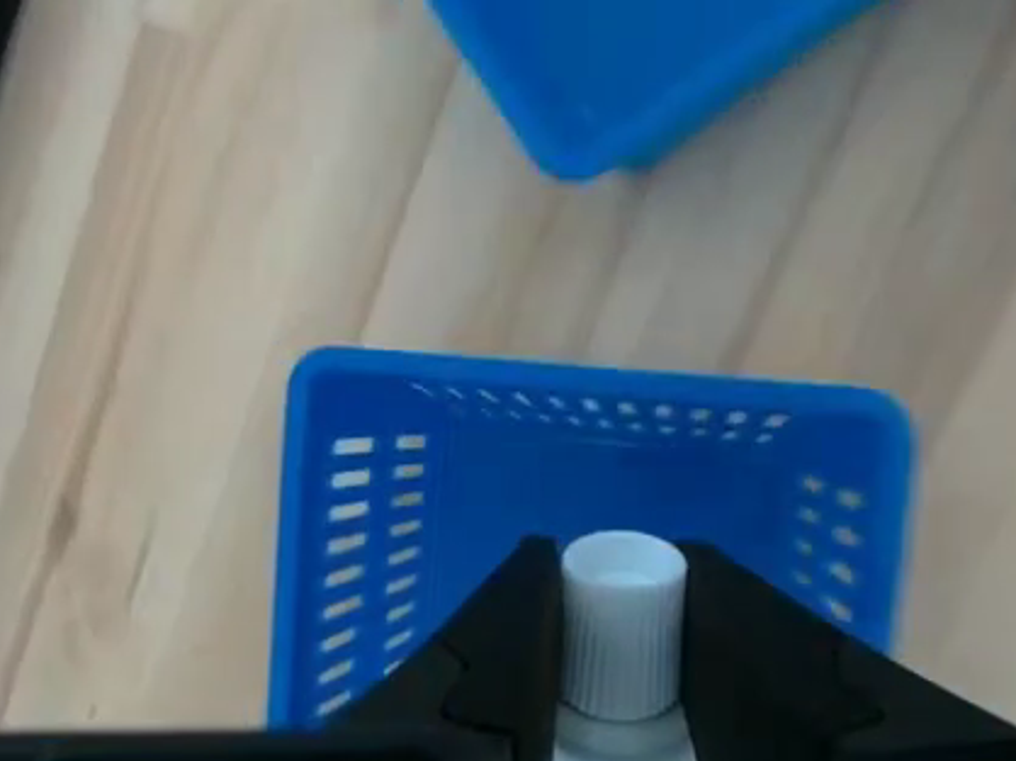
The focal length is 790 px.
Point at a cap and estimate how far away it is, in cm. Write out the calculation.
Position in the image: (623, 596)
Edge pixels: (624, 531), (624, 720)
Size in the image = 720 - 531 = 189 px
Physical size ≈ 2.3 cm
Depth = focal length · physical size / size in the image = 790 · 2.3 / 189 = 9.6 cm
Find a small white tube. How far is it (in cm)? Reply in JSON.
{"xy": [611, 733], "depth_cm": 9.3}
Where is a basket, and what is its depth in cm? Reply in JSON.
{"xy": [589, 489], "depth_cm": 19.1}
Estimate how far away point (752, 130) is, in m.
0.182
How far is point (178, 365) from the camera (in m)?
0.214
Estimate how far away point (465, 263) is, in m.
0.197
